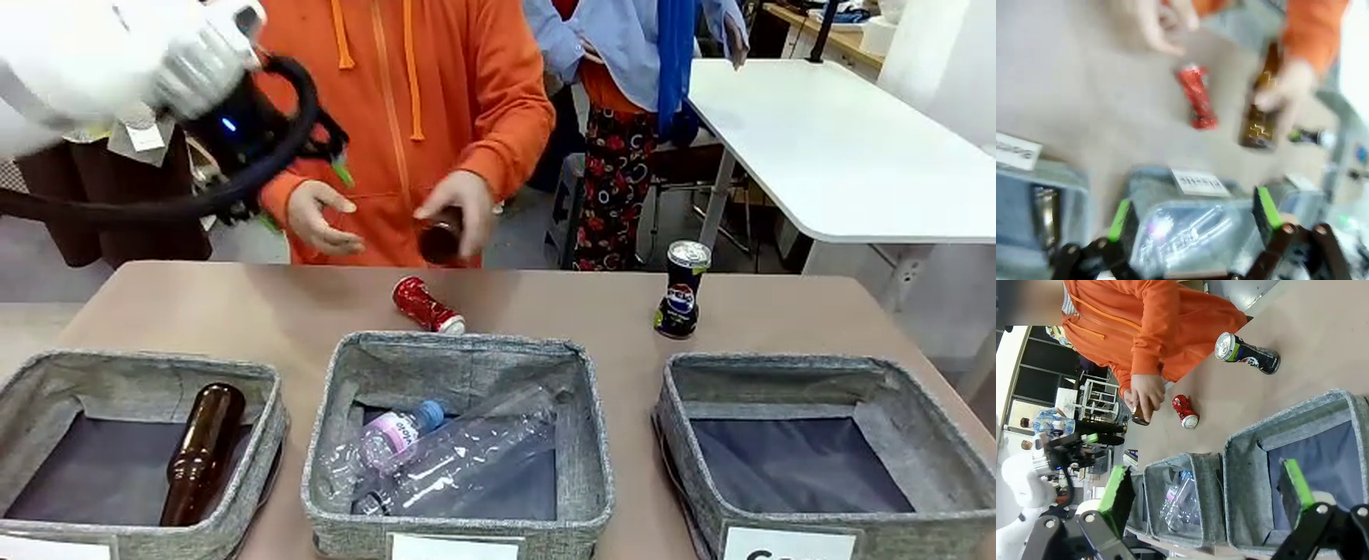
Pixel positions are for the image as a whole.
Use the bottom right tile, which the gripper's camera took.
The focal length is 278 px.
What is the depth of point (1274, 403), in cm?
56.3
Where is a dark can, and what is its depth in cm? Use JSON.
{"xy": [1247, 353], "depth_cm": 53.9}
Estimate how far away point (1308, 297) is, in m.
0.53
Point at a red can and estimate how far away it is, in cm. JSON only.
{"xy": [1183, 411], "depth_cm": 84.5}
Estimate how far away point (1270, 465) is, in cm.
52.5
